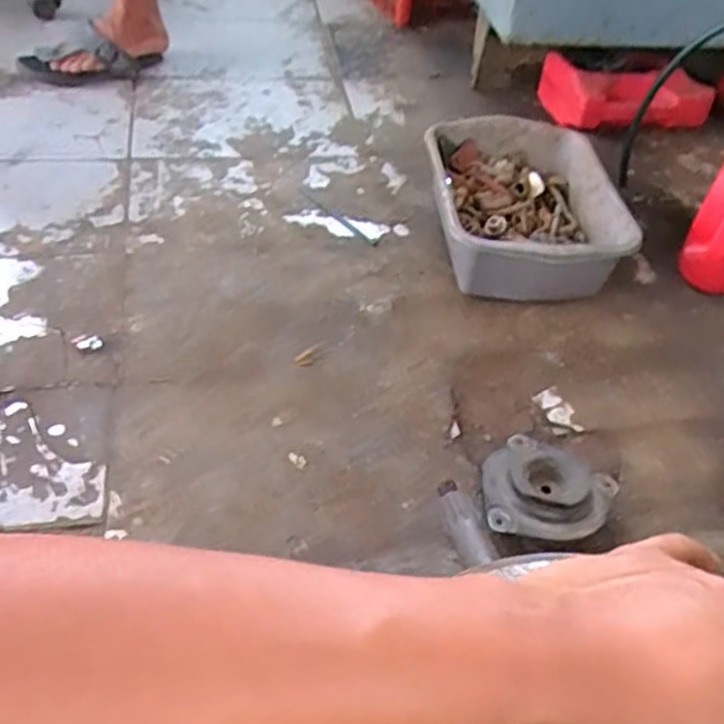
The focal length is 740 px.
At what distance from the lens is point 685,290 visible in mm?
1041

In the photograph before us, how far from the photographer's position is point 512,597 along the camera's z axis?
0.256 meters

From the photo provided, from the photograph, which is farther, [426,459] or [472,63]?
[472,63]

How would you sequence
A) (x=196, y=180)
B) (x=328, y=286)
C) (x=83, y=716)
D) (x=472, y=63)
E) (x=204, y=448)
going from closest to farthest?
(x=83, y=716)
(x=204, y=448)
(x=328, y=286)
(x=196, y=180)
(x=472, y=63)

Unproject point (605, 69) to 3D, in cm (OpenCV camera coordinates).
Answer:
(38.0, -45.7, 115.6)

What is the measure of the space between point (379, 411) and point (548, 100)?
2.377ft

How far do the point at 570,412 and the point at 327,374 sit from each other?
0.298 metres

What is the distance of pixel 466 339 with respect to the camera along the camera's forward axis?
95.4cm

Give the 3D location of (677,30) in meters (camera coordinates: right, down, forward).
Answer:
(0.475, -0.500, 1.116)

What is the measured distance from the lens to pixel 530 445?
2.674ft

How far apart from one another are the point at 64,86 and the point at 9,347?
0.549 meters

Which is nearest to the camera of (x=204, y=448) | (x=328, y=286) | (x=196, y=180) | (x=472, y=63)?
(x=204, y=448)

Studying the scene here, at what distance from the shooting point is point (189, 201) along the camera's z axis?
109.3cm

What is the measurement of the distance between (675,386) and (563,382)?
0.462ft

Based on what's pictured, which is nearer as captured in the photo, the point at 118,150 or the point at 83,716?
the point at 83,716

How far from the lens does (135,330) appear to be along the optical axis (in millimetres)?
918

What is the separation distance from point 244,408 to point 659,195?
0.758 metres

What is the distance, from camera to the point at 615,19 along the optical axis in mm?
1104

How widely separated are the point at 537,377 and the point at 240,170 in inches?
21.82

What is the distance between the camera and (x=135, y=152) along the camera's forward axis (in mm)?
1130

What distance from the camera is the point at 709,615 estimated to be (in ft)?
0.839

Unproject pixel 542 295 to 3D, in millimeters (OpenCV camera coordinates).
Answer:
(240, -88, 985)

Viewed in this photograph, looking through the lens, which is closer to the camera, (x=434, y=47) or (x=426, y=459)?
(x=426, y=459)
